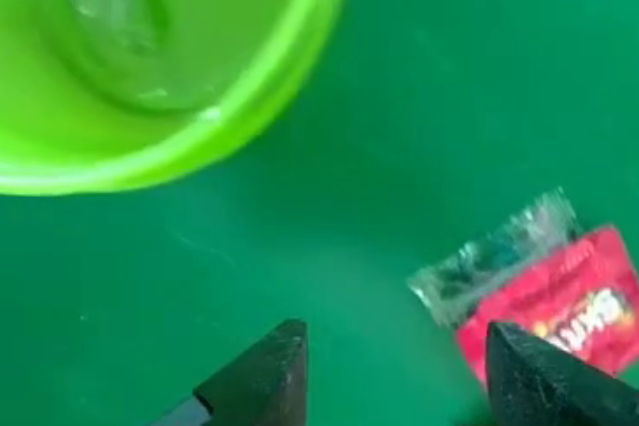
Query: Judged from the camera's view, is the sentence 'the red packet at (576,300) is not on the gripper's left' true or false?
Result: True
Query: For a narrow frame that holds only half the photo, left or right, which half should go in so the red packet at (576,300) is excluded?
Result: Left
